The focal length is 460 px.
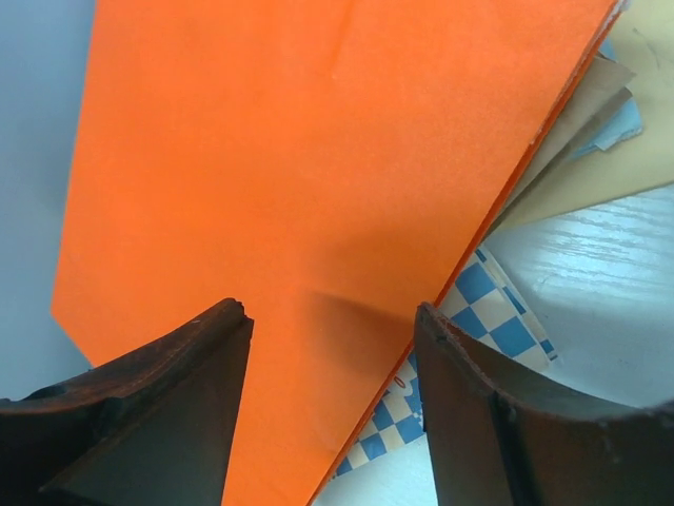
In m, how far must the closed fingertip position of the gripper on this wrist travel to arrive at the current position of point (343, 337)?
0.02

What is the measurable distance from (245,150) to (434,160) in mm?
83

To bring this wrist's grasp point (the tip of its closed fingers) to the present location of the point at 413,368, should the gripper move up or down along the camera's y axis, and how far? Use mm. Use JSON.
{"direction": "down", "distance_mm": 27}

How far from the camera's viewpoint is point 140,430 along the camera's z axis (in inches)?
2.94

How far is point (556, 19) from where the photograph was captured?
115 millimetres

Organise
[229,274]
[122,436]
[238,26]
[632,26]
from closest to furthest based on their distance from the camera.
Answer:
1. [122,436]
2. [632,26]
3. [238,26]
4. [229,274]

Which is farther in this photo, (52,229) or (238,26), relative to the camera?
(52,229)

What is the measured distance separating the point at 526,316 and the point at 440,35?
9.8cm

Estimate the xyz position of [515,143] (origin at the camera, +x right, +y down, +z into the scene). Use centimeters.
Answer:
(4.9, -3.0, 12.5)

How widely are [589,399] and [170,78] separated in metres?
0.21

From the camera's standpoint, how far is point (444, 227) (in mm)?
140

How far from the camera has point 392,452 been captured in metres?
0.22

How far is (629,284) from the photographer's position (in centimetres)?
16.0

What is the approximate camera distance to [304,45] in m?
0.16

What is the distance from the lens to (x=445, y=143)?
137 millimetres

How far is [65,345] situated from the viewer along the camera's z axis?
16.03 inches

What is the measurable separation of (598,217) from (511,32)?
0.264ft

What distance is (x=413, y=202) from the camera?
5.72 inches

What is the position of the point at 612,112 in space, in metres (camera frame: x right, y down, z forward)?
(0.085, -0.043, 0.138)

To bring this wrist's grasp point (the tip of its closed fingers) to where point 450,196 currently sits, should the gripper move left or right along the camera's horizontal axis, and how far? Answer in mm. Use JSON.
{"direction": "right", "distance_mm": 37}

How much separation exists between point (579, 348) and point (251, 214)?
139 millimetres

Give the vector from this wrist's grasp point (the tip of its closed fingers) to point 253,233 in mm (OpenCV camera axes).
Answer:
(-32, -27, 41)

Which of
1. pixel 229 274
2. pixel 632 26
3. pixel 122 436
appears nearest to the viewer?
pixel 122 436

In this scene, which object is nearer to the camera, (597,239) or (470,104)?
(470,104)

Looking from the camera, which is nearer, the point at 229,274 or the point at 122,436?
the point at 122,436

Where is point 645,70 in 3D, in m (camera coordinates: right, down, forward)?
(0.103, -0.061, 0.150)

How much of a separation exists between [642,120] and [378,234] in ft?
0.32
